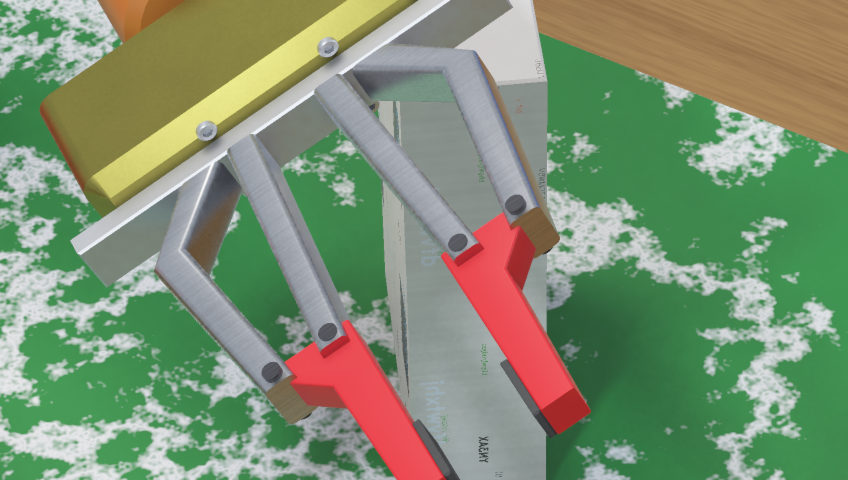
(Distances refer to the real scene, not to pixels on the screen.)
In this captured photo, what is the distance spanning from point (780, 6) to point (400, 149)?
1323mm

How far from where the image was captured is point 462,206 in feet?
3.190

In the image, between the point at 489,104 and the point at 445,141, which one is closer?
the point at 489,104

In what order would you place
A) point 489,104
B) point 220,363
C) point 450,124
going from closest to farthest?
point 489,104 → point 450,124 → point 220,363

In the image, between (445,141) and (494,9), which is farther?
(445,141)

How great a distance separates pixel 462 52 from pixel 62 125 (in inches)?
3.93

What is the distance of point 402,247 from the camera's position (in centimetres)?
99.7

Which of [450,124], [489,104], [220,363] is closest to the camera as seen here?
[489,104]

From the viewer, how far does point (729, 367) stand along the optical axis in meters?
1.095

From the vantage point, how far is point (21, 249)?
3.729 ft

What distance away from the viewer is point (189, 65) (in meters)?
0.835

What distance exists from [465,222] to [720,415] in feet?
0.468

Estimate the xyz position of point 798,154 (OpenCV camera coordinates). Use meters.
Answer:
(0.121, -0.028, 1.159)

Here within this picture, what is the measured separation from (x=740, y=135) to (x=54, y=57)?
0.758ft

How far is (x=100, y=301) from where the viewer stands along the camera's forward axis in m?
1.120

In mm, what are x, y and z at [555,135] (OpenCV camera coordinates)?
(43, -34, 1167)

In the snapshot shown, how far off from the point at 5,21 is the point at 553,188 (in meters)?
0.202

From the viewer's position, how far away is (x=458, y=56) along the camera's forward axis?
0.811 meters

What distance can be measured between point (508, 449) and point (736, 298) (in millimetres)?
109

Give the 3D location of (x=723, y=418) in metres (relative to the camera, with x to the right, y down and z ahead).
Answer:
(0.090, 0.054, 1.080)

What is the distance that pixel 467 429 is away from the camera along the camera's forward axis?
103.8cm

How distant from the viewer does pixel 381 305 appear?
1116 millimetres

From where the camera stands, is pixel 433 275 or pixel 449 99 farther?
pixel 433 275
